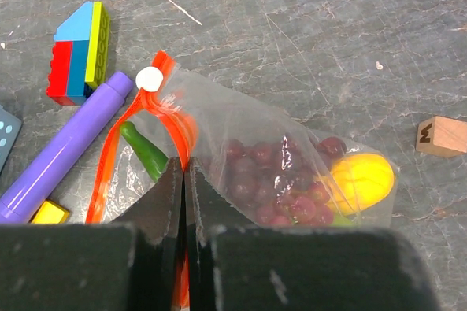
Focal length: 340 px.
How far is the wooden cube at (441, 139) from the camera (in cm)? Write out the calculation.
Physical span ≈ 3.7 cm
Edge pixels: (440, 155), (445, 117)
Apparent span = √((445 - 440)² + (155 - 117)²) = 38 px
Distance = focal length × physical span / apparent span = 340 × 3.7 / 38 = 33.1 cm
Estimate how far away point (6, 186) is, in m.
0.361
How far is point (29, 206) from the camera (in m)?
0.325
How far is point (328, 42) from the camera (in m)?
0.378
